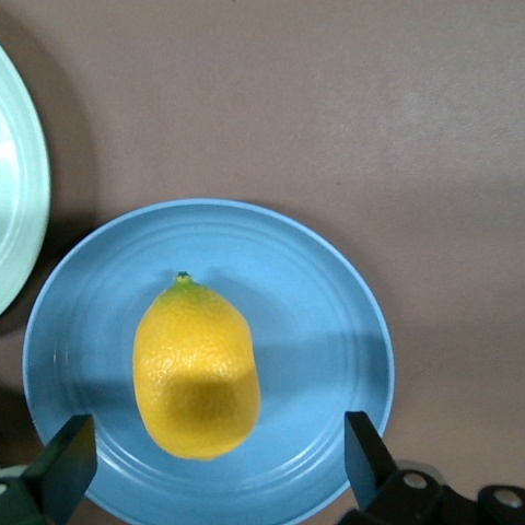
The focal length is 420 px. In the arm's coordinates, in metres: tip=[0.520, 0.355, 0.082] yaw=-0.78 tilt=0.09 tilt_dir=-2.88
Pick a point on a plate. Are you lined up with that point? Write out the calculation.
Plate: at (323, 349)
Where the gripper would land: (225, 391)
Offset right in the image ≈ 0.050 m
Offset up in the image ≈ -0.002 m
Image right, in the arm's axes = (cos(yaw), sin(yaw)) = (cos(-0.78), sin(-0.78)) = (0.711, -0.703)
Image up, in the arm's axes = (-sin(yaw), cos(yaw)) = (0.703, 0.711)
Move = offset right × image right + offset up × image up = 0.050 × (0.711, -0.703) + (-0.002) × (0.703, 0.711) = (0.034, -0.037) m
New position = tip + move = (0.520, 0.355) + (0.034, -0.037) = (0.554, 0.318) m
Distance to move = √(0.034² + (-0.037)²) = 0.050 m
Lined up (within 0.02 m)? 0.050 ≥ 0.02, so no
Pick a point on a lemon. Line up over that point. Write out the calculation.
Lemon: at (196, 377)
Where the gripper would land: (225, 391)
Offset right in the image ≈ -0.012 m
Offset up in the image ≈ 0.006 m
Image right, in the arm's axes = (cos(yaw), sin(yaw)) = (cos(-0.78), sin(-0.78)) = (0.711, -0.703)
Image up, in the arm's axes = (-sin(yaw), cos(yaw)) = (0.703, 0.711)
Move = offset right × image right + offset up × image up = -0.012 × (0.711, -0.703) + 0.006 × (0.703, 0.711) = (-0.004, 0.013) m
New position = tip + move = (0.520, 0.355) + (-0.004, 0.013) = (0.516, 0.368) m
Distance to move = √((-0.004)² + 0.013²) = 0.014 m
Lined up already (within 0.02 m)? 0.014 < 0.02, so yes
